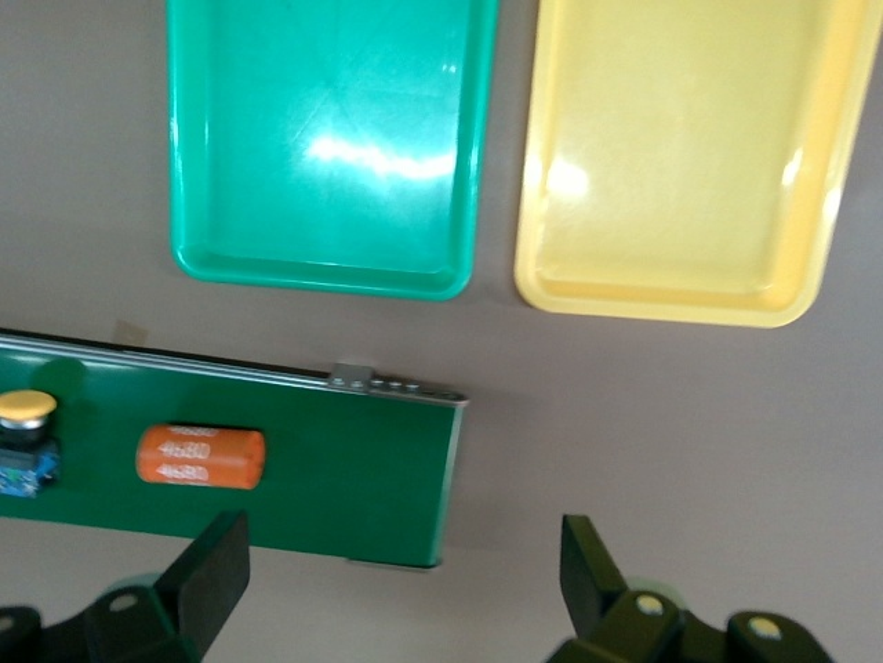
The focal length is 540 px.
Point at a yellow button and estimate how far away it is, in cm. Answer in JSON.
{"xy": [20, 406], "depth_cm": 41.3}
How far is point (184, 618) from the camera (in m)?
0.114
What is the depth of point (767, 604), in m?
0.554
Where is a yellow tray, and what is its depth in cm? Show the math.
Position in the image: (694, 123)
Opposite edges: (527, 142), (846, 165)
Span in pixels = √((846 − 527)² + (165 − 142)²) = 320 px
True span ≈ 26.5 cm
Depth = focal length × true span / span in pixels = 540 × 26.5 / 320 = 44.7 cm
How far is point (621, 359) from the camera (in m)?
0.495
